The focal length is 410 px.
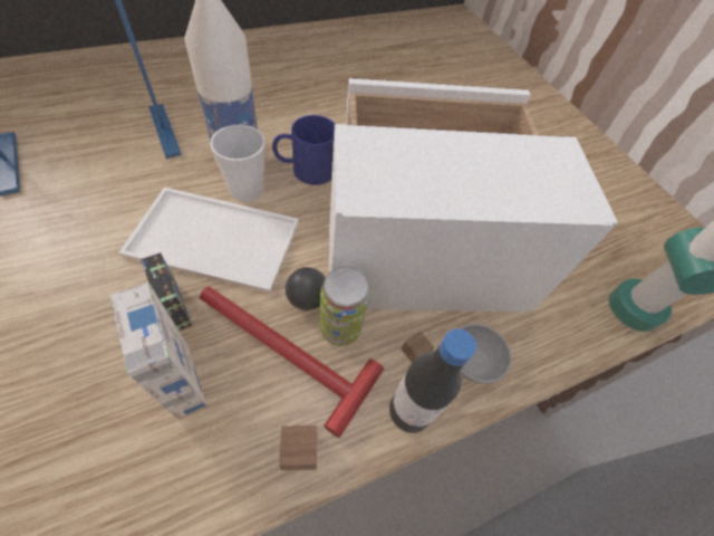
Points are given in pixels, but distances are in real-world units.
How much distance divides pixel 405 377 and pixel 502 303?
0.847 ft

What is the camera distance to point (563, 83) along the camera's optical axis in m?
1.028

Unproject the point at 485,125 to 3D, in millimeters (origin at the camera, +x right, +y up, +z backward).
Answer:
(219, 241, -698)

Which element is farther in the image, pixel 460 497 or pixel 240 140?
pixel 460 497

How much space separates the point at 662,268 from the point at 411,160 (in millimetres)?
420

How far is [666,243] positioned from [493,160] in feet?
0.985

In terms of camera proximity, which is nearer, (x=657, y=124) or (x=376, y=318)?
(x=376, y=318)

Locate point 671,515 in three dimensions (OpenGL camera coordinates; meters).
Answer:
(0.431, -0.339, -0.565)

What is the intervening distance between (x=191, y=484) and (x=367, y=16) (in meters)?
1.214

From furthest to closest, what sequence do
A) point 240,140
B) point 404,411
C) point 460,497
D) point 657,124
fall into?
point 460,497 → point 657,124 → point 240,140 → point 404,411

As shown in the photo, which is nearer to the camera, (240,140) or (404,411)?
(404,411)

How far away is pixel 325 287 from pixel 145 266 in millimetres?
251

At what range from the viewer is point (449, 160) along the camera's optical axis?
529mm

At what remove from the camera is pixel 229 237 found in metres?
0.701

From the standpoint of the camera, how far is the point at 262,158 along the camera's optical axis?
2.263 feet

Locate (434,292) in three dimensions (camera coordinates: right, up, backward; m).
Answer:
(0.115, -0.036, -0.611)

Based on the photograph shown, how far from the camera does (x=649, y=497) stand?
2.281 ft

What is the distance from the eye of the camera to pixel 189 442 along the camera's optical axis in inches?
20.57

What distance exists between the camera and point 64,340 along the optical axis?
0.581m

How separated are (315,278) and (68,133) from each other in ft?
2.014

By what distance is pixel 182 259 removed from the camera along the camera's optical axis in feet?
2.191

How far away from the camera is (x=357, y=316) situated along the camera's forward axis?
1.768ft

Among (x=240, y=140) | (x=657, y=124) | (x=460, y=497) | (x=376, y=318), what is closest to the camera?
(x=376, y=318)
